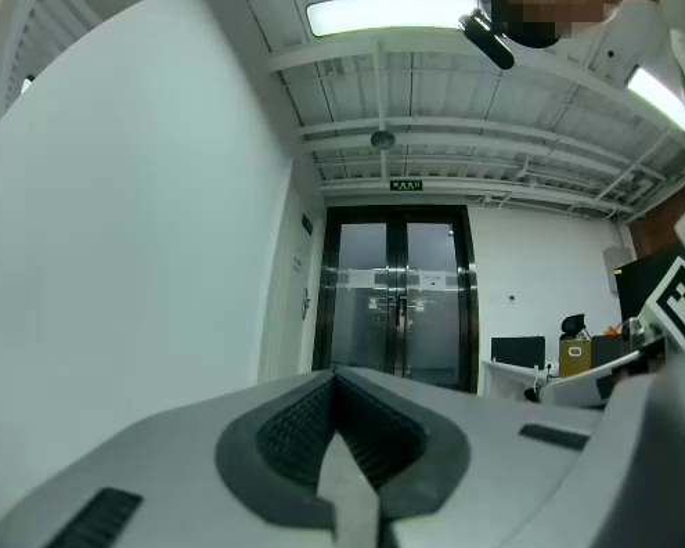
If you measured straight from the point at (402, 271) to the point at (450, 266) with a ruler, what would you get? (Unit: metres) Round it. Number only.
0.6
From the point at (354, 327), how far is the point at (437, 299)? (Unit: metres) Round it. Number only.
1.0
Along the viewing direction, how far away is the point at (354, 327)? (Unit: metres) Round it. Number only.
2.4
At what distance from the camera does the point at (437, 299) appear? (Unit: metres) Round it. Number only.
2.4
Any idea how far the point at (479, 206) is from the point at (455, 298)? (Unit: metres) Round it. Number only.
1.3
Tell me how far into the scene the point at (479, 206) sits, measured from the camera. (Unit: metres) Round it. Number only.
2.4
